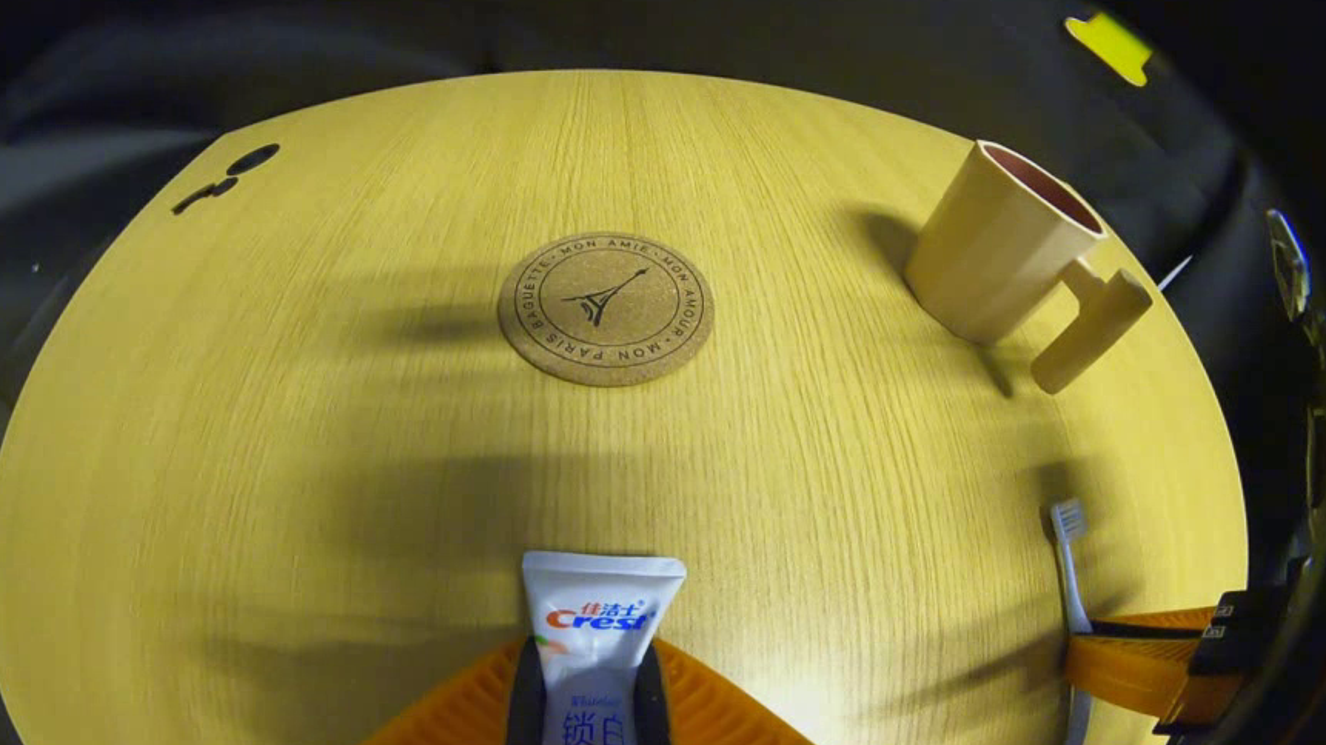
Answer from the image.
Say which is more distant from the camera: the white toothpaste tube or the round cork coaster.
Answer:
My answer is the round cork coaster.
I'd like to know the width of the round cork coaster.
Answer:
I'd say 9.2 cm.
Can you estimate how far the white toothpaste tube near 601,596 is from the round cork coaster near 607,304?
Answer:
Estimated: 13.5 cm.
